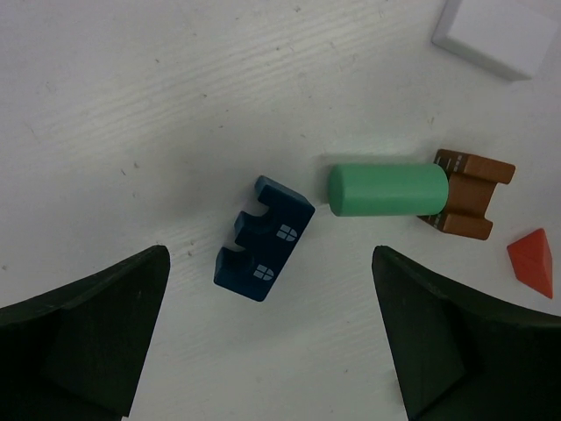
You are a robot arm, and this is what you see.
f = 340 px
Would nudging the green cylinder at pixel (363, 190) leftward in the camera's view give it more room from the white block at pixel (500, 35)?
=> yes
Is the dark blue block at pixel (248, 272)'s center x pixel coordinate less than the green cylinder at pixel (363, 190)'s?
=> yes
Along the image's horizontal, which way should someone push the dark blue block at pixel (248, 272) to move it toward the white block at pixel (500, 35), left or right?
=> right
